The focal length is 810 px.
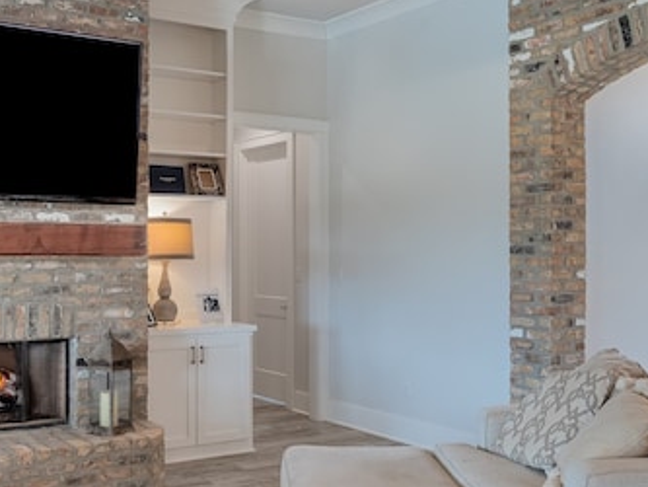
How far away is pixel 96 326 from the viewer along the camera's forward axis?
4491 mm

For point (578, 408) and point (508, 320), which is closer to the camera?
point (578, 408)

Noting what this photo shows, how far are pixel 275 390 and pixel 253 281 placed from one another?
3.24ft

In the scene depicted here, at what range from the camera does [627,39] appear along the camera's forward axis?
169 inches

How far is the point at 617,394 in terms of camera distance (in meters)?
3.10

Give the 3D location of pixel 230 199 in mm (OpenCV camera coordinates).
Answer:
(-654, -305, 5573)

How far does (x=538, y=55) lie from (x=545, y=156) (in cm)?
59

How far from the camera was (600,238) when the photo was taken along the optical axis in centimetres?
512

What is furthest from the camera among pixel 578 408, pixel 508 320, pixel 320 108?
pixel 320 108

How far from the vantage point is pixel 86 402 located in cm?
440

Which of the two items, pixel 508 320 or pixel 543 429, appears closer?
pixel 543 429

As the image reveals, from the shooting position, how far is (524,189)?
4.87 meters

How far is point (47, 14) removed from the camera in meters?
4.31

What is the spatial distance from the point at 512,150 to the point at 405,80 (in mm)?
1139

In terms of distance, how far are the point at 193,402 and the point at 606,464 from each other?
2.95 meters

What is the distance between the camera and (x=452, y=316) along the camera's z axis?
17.7ft

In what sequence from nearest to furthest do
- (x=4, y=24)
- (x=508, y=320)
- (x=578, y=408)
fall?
(x=578, y=408) → (x=4, y=24) → (x=508, y=320)

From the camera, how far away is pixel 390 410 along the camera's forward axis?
5882mm

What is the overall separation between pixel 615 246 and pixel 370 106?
1956mm

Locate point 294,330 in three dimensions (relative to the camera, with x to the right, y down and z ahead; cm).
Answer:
(-26, 73, 683)

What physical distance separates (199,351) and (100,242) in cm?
105

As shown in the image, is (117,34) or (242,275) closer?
(117,34)

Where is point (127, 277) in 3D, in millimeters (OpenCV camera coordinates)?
(-1148, 199, 4622)
